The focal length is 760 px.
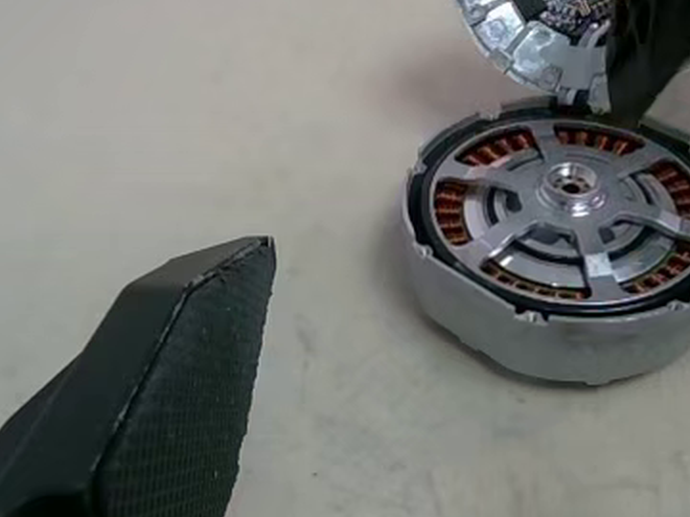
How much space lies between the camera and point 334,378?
198 millimetres

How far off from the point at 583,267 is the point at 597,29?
8.5 centimetres

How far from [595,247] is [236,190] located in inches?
4.67

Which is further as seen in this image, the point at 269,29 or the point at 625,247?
the point at 269,29

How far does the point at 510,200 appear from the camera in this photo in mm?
205

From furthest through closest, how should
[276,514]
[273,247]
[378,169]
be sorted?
[378,169]
[276,514]
[273,247]

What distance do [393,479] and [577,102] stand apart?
124 mm

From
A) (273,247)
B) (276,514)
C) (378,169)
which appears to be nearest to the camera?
(273,247)

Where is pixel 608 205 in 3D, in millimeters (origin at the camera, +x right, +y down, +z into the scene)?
(71, -14, 197)

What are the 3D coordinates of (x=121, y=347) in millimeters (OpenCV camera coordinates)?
(-20, 8, 72)

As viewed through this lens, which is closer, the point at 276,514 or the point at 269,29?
the point at 276,514

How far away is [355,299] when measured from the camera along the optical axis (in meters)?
0.214

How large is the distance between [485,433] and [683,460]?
0.045m

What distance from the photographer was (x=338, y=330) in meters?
0.208

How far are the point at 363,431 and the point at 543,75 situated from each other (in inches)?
4.76

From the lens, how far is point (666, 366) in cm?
18.6

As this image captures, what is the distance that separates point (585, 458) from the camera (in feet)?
0.559

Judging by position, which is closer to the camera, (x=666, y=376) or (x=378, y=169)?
(x=666, y=376)

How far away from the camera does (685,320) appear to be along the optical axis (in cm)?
17.5

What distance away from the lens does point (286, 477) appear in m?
0.180

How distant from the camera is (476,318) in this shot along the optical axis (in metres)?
0.187

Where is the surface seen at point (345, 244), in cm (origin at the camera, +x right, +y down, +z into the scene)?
(0.1, -0.4, 22.9)

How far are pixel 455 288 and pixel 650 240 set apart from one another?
0.173ft
